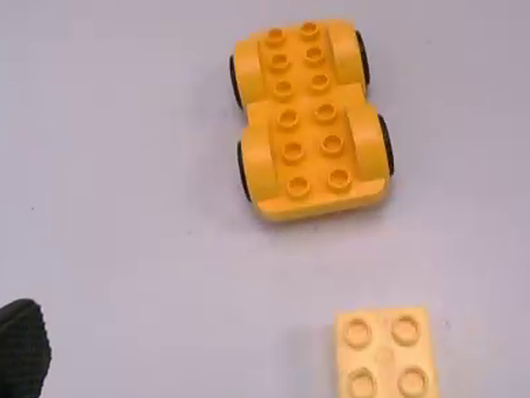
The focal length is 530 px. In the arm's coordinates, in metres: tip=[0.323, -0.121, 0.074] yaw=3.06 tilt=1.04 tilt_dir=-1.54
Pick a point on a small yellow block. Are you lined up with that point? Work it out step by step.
Small yellow block: pixel (391, 386)
Spot straight below the gripper: (359, 393)
Offset right in the image ≈ 0.010 m
Offset up in the image ≈ 0.002 m
Image right, in the arm's axes = (cos(yaw), sin(yaw)) = (cos(3.06), sin(3.06)) = (-0.997, 0.082)
Image up, in the arm's axes = (-sin(yaw), cos(yaw)) = (-0.082, -0.997)
Move = offset right × image right + offset up × image up = 0.010 × (-0.997, 0.082) + 0.002 × (-0.082, -0.997) = (-0.010, -0.001) m
Target = tip + move = (0.323, -0.121) + (-0.010, -0.001) = (0.313, -0.122) m
Distance to move = √((-0.010)² + (-0.001)²) = 0.010 m
Lined up (within 0.02 m)? 0.010 < 0.02, so yes
